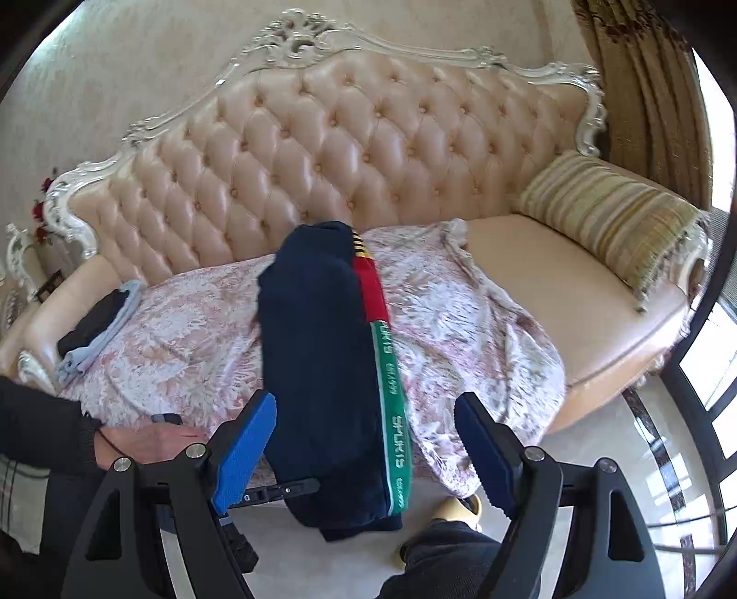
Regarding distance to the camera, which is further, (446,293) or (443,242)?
(443,242)

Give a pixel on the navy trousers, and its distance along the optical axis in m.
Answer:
(323, 369), 0.283 m

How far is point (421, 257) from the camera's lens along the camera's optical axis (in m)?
0.566

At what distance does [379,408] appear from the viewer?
25.2cm

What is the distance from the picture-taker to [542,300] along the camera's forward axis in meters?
0.406

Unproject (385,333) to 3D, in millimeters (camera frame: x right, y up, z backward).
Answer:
(24, -18, -315)

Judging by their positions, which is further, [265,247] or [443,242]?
[265,247]

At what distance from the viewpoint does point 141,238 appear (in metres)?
0.732

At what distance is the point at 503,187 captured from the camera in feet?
2.372

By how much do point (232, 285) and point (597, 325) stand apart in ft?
2.437

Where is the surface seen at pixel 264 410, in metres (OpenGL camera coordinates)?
(-0.039, -0.036, -0.103)

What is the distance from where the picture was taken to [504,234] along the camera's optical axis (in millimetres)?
607

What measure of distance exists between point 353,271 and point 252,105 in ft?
1.986

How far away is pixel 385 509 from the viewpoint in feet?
0.691

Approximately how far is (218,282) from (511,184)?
88.6 centimetres

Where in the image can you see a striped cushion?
(608,217)

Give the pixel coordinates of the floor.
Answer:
(300, 567)

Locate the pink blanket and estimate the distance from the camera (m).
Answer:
(461, 323), 0.375 m

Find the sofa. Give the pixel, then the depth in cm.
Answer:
(369, 152), 66.7 cm

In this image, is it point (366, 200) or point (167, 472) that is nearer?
point (167, 472)

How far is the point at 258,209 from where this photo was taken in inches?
28.93

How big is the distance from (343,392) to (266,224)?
66.0 cm
